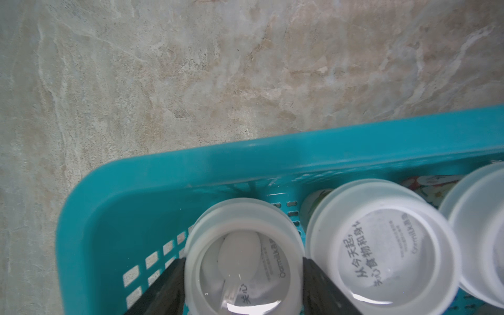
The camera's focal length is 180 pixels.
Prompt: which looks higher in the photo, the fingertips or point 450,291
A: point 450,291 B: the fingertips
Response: B: the fingertips

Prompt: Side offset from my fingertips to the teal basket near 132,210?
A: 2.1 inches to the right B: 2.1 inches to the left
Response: B: 2.1 inches to the left

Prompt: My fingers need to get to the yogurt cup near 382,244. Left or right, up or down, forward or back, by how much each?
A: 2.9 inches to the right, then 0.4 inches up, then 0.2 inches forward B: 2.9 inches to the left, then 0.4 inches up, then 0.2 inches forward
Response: A: 2.9 inches to the right, then 0.4 inches up, then 0.2 inches forward

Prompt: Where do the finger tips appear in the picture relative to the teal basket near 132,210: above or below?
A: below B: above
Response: A: below

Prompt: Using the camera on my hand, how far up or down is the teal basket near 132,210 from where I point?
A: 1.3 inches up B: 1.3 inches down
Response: A: 1.3 inches up

